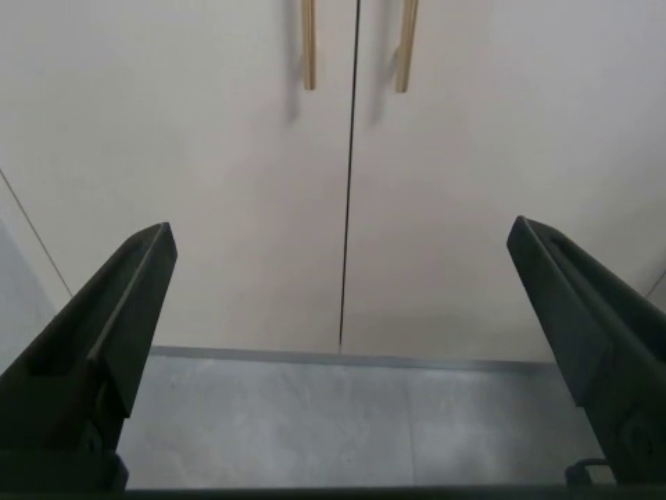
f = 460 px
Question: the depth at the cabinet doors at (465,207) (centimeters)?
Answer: Looks like 53.5 cm.

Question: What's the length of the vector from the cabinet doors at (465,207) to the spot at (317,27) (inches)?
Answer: 10.5 in

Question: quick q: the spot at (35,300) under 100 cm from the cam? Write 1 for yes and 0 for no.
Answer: 1

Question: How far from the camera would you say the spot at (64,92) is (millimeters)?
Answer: Estimated at 425 mm.

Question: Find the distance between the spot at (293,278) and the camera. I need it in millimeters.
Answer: Roughly 625 mm.

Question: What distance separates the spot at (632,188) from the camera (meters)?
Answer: The camera is 0.514 m from the spot at (632,188).

